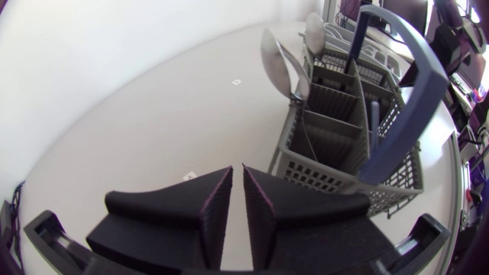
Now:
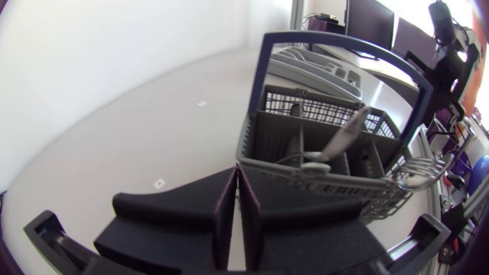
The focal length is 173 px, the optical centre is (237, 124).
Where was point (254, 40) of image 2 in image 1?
[287, 13]
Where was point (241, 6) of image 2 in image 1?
out of view
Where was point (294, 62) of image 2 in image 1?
[333, 40]
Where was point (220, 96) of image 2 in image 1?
[255, 74]
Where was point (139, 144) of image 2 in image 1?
[165, 129]
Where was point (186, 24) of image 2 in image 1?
out of view
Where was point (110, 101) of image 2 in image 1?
[132, 80]
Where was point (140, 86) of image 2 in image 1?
[166, 62]
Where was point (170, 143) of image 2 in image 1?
[200, 128]
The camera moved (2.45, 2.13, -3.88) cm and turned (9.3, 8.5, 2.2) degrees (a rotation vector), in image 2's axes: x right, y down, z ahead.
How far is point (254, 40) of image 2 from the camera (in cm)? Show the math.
In image 1: (287, 13)
Lens distortion: too large to triangulate
Depth by eye ≈ 98.4 cm
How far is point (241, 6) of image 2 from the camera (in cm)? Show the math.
In image 1: out of view, so can't triangulate
Depth by eye ≈ 75.8 cm
